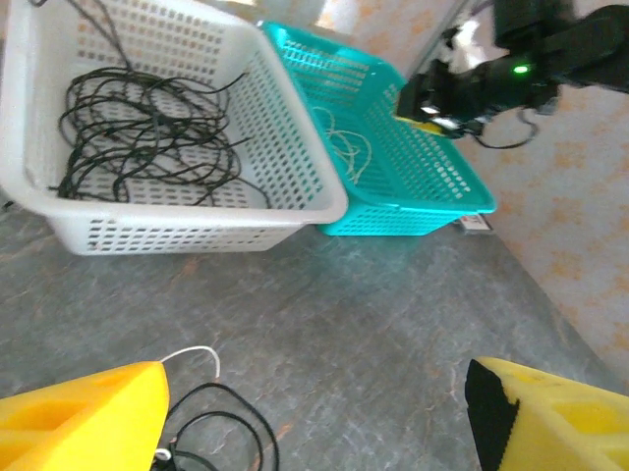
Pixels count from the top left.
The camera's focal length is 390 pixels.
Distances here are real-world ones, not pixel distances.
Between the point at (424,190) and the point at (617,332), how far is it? 39.2 cm
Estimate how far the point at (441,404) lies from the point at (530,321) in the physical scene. 26.0 cm
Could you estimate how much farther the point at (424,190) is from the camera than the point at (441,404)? 19.2 cm
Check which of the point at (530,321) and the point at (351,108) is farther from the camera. the point at (351,108)
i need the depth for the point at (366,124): 69.7 cm
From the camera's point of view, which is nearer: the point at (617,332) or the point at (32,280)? the point at (32,280)
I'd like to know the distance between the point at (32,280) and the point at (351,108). 57.0 cm
